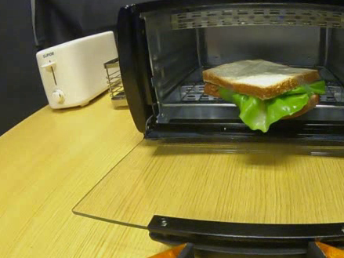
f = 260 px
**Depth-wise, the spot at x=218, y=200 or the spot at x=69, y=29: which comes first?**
The spot at x=218, y=200

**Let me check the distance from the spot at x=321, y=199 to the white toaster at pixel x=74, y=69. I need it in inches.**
18.9 in

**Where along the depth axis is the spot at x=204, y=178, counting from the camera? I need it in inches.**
9.4 in

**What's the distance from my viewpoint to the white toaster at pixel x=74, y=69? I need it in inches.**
18.3 in

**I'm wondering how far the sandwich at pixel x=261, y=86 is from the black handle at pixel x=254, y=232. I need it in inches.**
6.0 in

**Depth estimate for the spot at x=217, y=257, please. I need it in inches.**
5.3 in

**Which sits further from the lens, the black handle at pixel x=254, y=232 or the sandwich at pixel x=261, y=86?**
The sandwich

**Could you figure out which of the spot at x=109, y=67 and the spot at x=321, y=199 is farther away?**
The spot at x=109, y=67

